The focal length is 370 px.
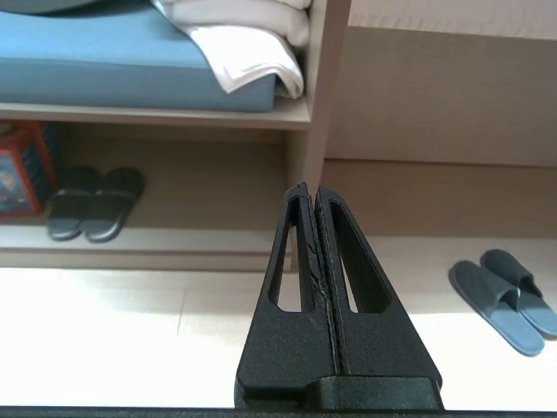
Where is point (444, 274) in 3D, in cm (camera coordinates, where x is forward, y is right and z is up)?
(100.0, 44.8, -17.7)

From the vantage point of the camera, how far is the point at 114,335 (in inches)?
31.91

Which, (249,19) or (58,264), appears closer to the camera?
(249,19)

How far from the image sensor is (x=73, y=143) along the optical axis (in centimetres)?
119.4

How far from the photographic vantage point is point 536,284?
0.995 metres

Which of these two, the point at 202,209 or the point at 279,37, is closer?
the point at 279,37

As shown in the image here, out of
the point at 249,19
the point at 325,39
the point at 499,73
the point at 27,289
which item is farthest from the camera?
the point at 499,73

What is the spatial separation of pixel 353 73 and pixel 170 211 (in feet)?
2.313

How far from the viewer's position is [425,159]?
1392 millimetres

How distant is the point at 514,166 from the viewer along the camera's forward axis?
4.641ft

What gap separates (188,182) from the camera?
110.0cm

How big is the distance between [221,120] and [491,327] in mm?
786

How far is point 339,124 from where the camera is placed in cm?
128.6

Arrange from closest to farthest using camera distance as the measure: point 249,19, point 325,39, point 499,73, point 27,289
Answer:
point 325,39 < point 249,19 < point 27,289 < point 499,73

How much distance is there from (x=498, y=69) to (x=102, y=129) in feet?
4.244

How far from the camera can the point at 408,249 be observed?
106.2 centimetres

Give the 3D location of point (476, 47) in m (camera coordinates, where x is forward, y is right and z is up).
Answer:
(1.137, 0.608, 0.497)

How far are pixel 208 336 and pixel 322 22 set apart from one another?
2.175ft

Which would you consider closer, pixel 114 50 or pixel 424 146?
pixel 114 50

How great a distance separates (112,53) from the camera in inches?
25.66

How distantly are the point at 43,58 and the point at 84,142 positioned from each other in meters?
0.614

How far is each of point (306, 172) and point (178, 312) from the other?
0.434 meters

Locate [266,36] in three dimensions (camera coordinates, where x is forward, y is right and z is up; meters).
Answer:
(0.710, -0.023, 0.326)
